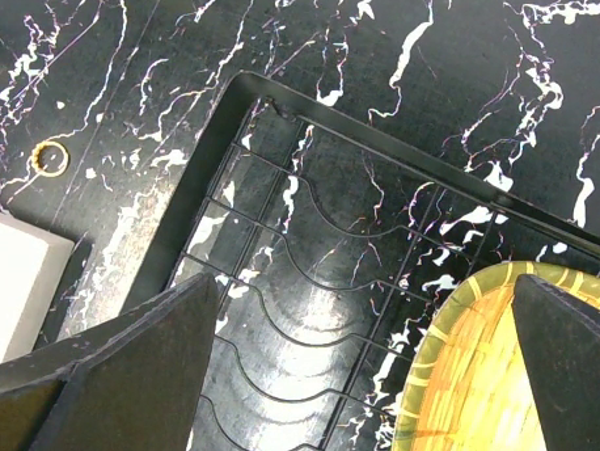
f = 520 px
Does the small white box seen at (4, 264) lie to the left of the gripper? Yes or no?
Yes
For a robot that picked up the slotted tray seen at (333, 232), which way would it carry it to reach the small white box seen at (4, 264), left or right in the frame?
Left
